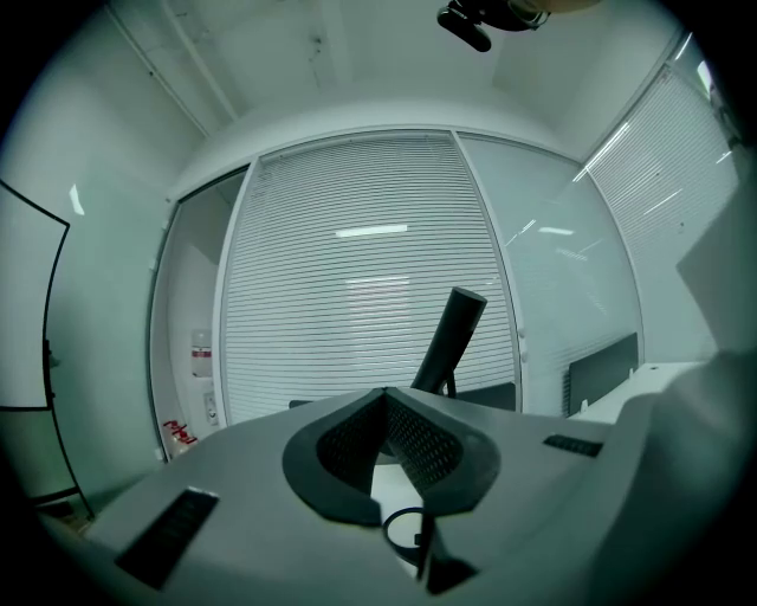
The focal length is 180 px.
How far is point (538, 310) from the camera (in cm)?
58.9
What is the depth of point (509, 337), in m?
0.583
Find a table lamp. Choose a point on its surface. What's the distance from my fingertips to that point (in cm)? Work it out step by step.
Where the fingertips would meet: pixel (393, 383), depth ≈ 11.0 cm
Table lamp: pixel (450, 337), depth ≈ 21.0 cm
Ahead = object depth - fingertip depth = 21.0 - 11.0 = 10.0 cm
Right of the fingertips ≈ 7.7 cm
Down from the fingertips ≈ -0.8 cm
Total distance = √(ahead² + right² + down²) = √(10.0² + 7.7² + (-0.8)²) = 12.6 cm
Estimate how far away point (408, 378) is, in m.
0.574
